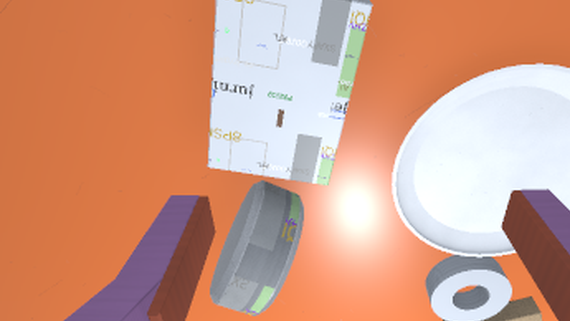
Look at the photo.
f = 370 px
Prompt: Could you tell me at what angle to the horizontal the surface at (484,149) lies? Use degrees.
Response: 0 degrees

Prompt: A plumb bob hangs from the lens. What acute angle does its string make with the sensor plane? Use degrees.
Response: 58 degrees

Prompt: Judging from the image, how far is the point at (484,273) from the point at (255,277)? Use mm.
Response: 197 mm

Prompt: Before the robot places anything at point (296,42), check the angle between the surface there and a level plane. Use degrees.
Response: 0 degrees

